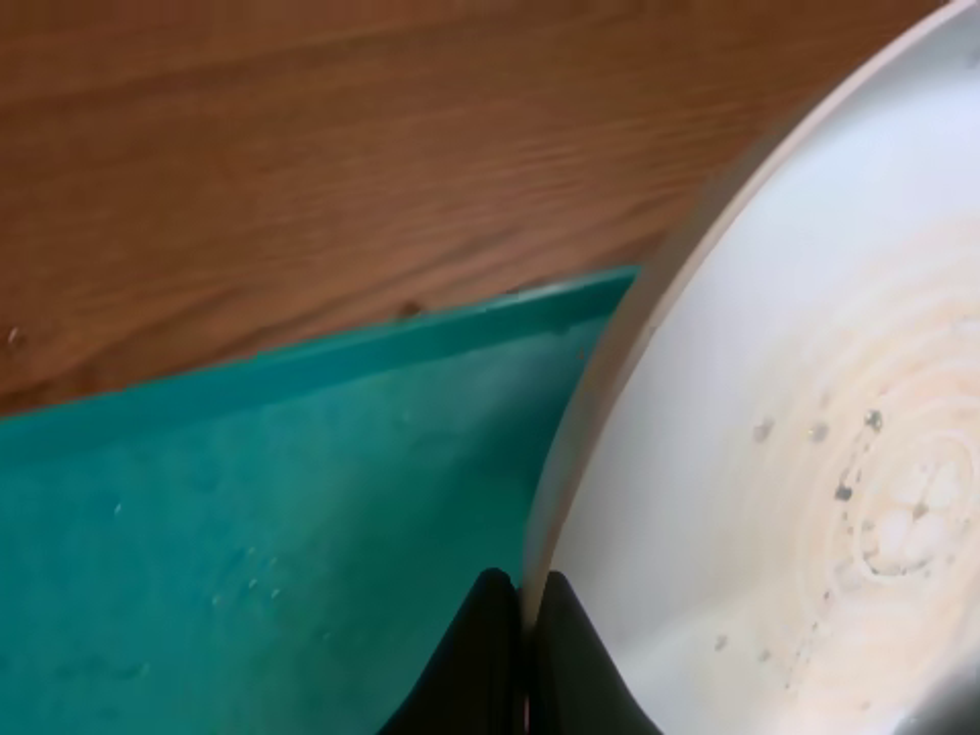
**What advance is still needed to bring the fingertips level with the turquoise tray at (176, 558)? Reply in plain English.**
Along where the gripper points, the separation between its tips and the turquoise tray at (176, 558) is 11.4 centimetres.

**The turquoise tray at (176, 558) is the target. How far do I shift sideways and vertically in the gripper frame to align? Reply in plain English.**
In the end effector's frame, pointing the fingers straight at the turquoise tray at (176, 558) calls for a shift of 12.6 centimetres left and 9.5 centimetres down.

